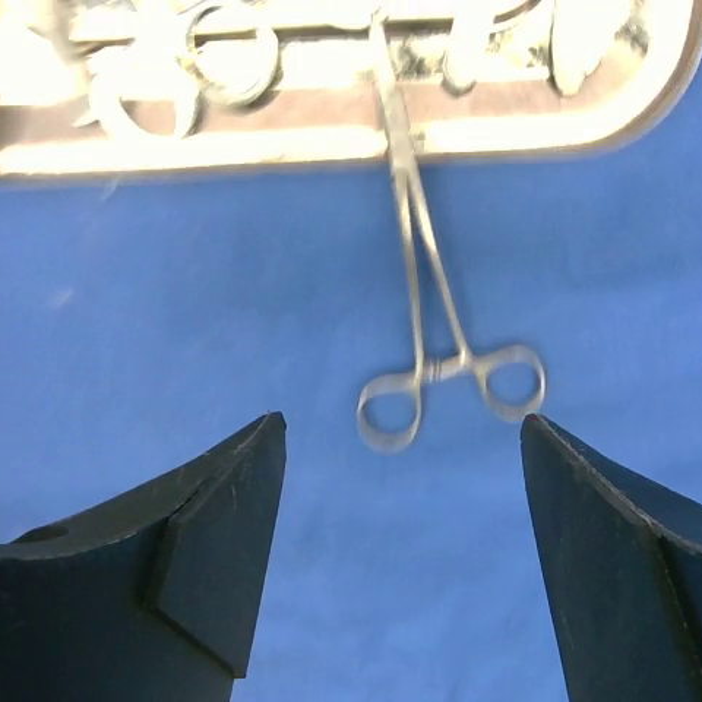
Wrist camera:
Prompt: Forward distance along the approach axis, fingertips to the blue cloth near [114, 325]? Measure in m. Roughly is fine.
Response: 0.06 metres along the approach axis.

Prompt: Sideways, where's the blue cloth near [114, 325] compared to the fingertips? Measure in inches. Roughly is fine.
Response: I'd say 4 inches to the left.

